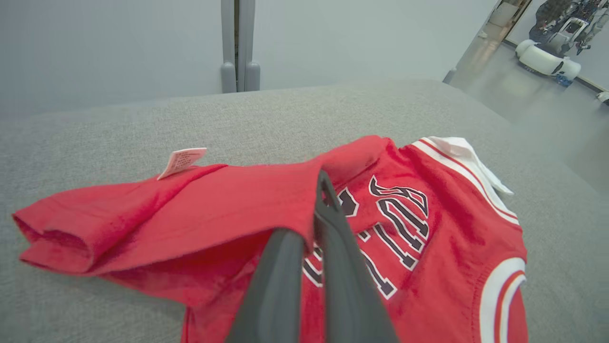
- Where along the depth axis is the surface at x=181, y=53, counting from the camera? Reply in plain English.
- In camera coordinates, the surface at x=181, y=53 has a depth of 21.9in.
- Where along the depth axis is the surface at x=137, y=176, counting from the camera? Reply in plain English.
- In camera coordinates, the surface at x=137, y=176 has a depth of 7.6in.
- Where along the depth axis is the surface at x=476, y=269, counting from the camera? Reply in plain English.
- In camera coordinates, the surface at x=476, y=269 has a depth of 6.8in.
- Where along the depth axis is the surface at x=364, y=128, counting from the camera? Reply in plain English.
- In camera coordinates, the surface at x=364, y=128 has a depth of 12.3in.
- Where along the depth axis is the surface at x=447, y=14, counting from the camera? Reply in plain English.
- In camera coordinates, the surface at x=447, y=14 has a depth of 32.7in.
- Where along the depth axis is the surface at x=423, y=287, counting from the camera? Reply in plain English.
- In camera coordinates, the surface at x=423, y=287 has a depth of 6.5in.
